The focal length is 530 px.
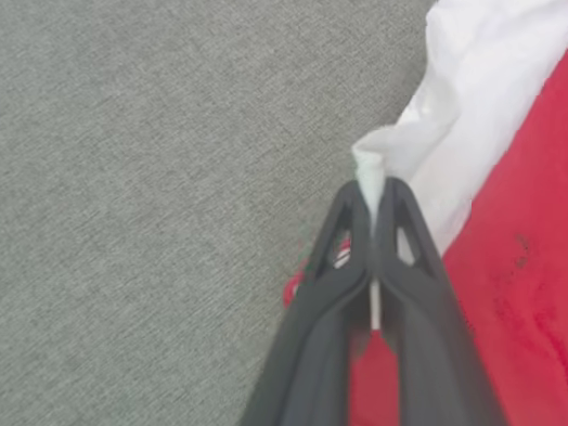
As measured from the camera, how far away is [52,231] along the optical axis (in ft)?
0.801

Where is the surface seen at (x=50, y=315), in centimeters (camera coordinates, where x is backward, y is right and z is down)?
(-23.3, -8.9, 3.9)

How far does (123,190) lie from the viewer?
0.802 feet

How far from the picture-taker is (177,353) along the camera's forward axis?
0.220 m

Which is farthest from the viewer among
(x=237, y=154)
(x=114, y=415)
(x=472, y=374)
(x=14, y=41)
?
(x=14, y=41)

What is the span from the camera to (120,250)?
236 millimetres

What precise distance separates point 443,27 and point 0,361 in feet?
0.684

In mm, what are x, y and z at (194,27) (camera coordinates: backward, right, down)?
(-267, -43, -92)

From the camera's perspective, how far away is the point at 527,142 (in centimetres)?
21.5

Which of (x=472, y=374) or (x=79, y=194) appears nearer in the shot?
(x=472, y=374)

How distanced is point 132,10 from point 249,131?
9.7 cm

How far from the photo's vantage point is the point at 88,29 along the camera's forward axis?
0.279 meters

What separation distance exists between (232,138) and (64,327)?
9.9 centimetres

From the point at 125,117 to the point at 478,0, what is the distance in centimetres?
16.4

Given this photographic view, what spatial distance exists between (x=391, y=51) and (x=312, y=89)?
43 millimetres

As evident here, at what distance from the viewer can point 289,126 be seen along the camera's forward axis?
0.787 feet

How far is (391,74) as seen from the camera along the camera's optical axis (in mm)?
239

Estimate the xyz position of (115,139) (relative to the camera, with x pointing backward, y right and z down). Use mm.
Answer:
(-253, -73, -34)

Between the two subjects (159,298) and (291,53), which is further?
(291,53)

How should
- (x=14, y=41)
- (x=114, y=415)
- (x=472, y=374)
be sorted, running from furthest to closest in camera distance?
(x=14, y=41) → (x=114, y=415) → (x=472, y=374)

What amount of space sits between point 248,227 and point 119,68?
10.4 cm

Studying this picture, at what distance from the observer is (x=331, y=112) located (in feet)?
0.783

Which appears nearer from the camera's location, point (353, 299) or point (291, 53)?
point (353, 299)
